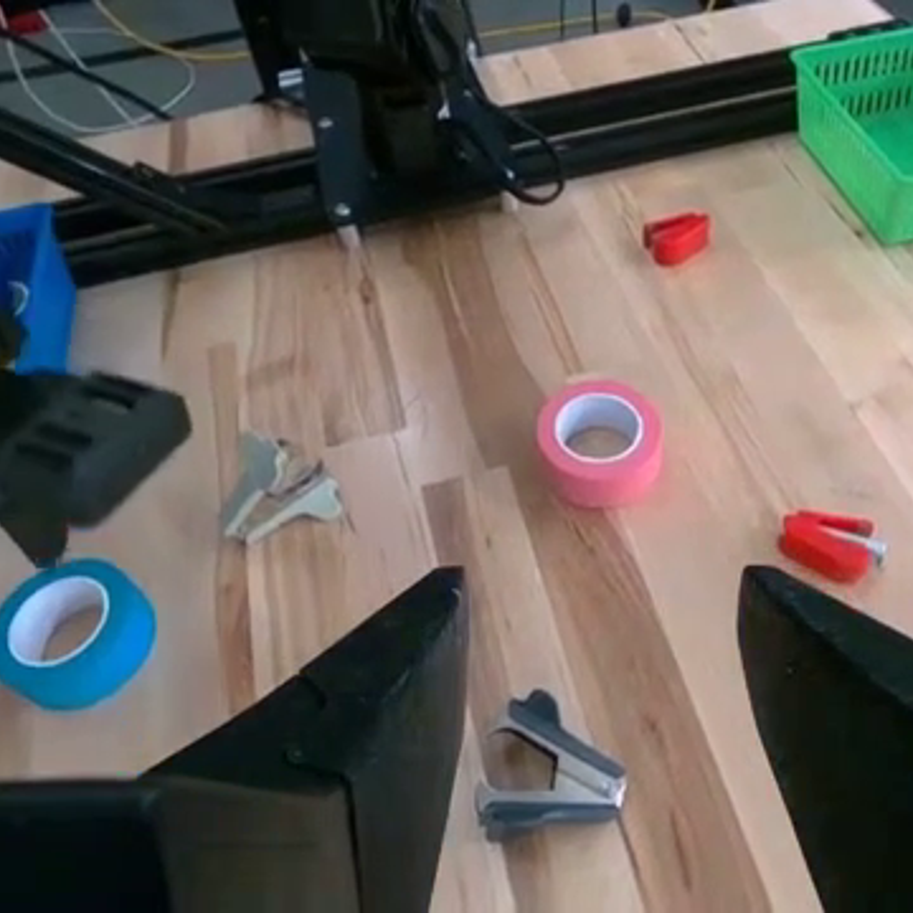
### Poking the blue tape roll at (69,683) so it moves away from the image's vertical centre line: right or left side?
right

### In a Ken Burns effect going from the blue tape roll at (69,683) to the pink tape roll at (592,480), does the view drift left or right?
right

